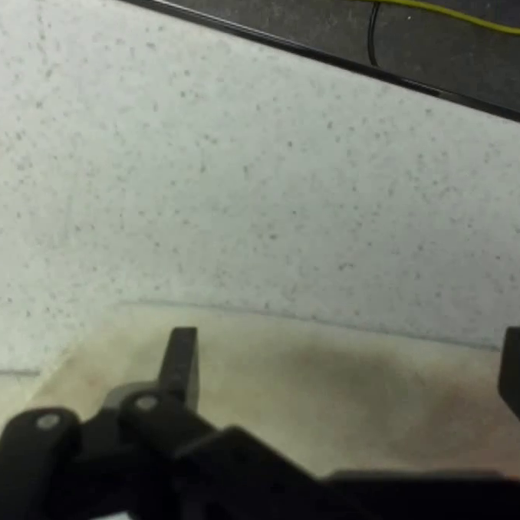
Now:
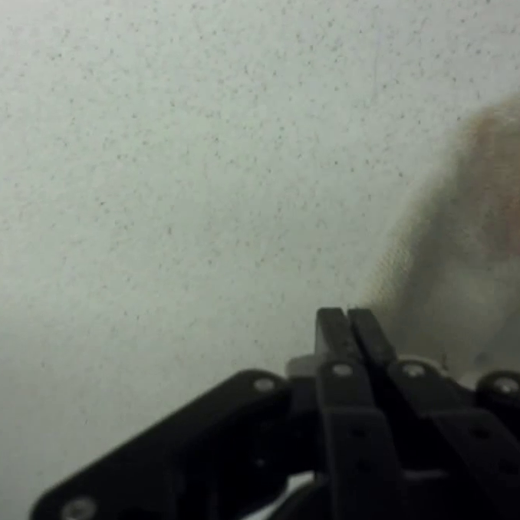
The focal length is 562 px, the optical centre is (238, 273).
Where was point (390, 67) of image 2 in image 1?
[78, 213]
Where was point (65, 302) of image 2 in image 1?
out of view
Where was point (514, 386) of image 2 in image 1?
on the gripper
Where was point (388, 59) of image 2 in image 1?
[77, 203]
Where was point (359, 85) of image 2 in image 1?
[40, 222]
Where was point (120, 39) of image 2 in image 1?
out of view
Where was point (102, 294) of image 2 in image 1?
out of view
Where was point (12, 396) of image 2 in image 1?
out of view
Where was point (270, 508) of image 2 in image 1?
on the gripper
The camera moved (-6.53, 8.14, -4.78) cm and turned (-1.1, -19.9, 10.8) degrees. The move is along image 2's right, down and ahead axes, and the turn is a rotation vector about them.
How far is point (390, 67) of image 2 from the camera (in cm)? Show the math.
Same point in image 1: (78, 213)
Lens distortion: small
With the camera's turn undone = (78, 213) rotated by (1.1, 19.9, -10.8) degrees = (267, 216)
Parallax in y = 216 - 67 = 149 px
Pixels from centre = 216 - 273 = -57 px
Depth = (focal length · move down - pixels from centre · move ahead) / parallax = (562 · 8.14 - (-57) · (-4.78)) / 149 = (4574.68 - 272.46) / 149 = 4302.22 / 149 = 28.9 cm
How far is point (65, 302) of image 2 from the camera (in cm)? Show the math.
Same point in image 1: out of view, so can't triangulate
Depth by eye ≈ 42.0 cm
